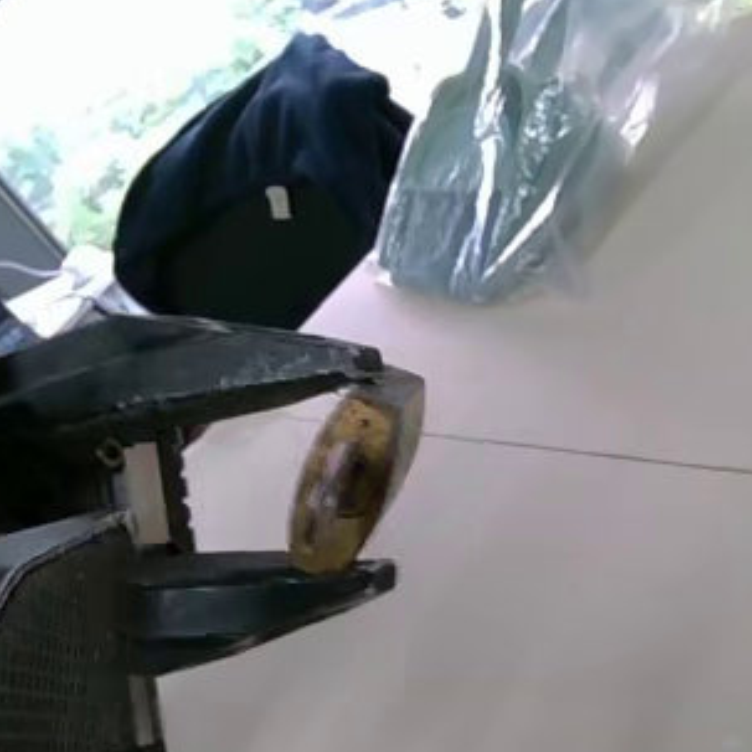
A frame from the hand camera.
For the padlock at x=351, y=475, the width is 0.5 in.
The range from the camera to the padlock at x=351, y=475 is 5.0 in.
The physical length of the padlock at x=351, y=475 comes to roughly 1.2 in.
